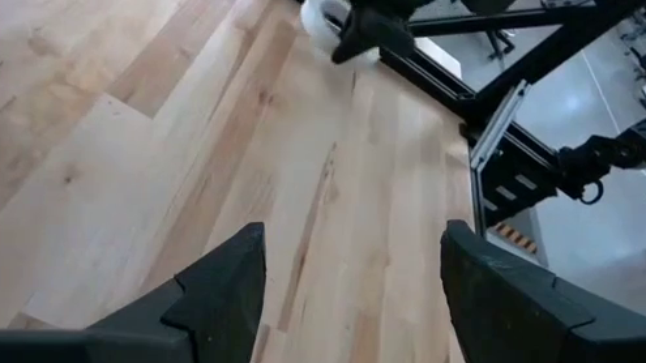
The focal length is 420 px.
Let me know the depth of the spot at x=111, y=75. [mm] Leave out the unit.
=> 368
Is it the spot at x=561, y=244 or the spot at x=443, y=226 that's closer to the camera?
=> spot at x=443, y=226
How much greater is the camera distance to the spot at x=411, y=195 than to the spot at x=229, y=358, in mm? Leave out the unit.
=> 449
Of the spot at x=68, y=7 and the spot at x=542, y=115, which lies nearer to the camera?
=> spot at x=68, y=7
How far is the spot at x=411, y=195 from the spot at x=229, y=358, in mm? Leave out the unit.
=> 467
